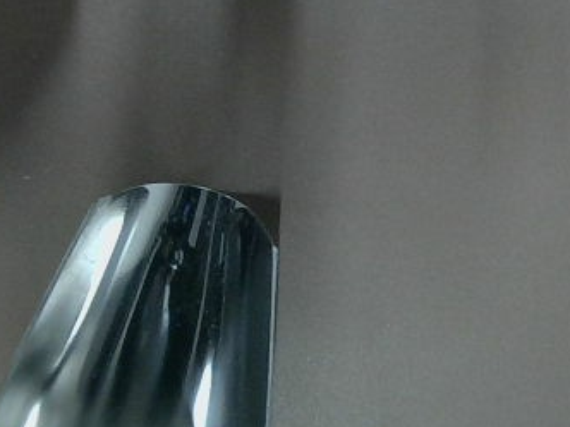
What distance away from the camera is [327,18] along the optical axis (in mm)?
303

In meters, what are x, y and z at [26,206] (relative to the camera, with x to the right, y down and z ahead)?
(-0.101, -0.003, 0.313)

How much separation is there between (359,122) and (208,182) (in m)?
0.063

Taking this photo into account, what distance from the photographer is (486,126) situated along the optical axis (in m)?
0.305

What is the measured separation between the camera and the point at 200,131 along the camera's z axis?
30.8 centimetres

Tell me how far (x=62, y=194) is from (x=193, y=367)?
8.5 centimetres

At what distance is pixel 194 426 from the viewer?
0.296 metres

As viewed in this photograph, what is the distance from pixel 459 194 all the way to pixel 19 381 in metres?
0.177

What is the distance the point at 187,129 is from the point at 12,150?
0.068 meters

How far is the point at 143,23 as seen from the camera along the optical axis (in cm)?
30.5

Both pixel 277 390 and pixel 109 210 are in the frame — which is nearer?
pixel 109 210

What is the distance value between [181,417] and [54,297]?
0.064 meters

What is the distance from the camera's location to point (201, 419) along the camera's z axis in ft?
0.972

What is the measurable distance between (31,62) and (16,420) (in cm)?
13.4

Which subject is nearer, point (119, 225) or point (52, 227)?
point (119, 225)

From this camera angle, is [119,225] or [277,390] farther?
[277,390]

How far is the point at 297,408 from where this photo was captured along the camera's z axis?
0.317 meters

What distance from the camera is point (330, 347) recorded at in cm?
31.4

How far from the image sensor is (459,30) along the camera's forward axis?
0.990 feet

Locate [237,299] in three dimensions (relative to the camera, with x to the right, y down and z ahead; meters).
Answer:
(-0.018, 0.032, 0.300)

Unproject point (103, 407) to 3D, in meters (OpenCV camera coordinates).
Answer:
(-0.065, 0.070, 0.290)
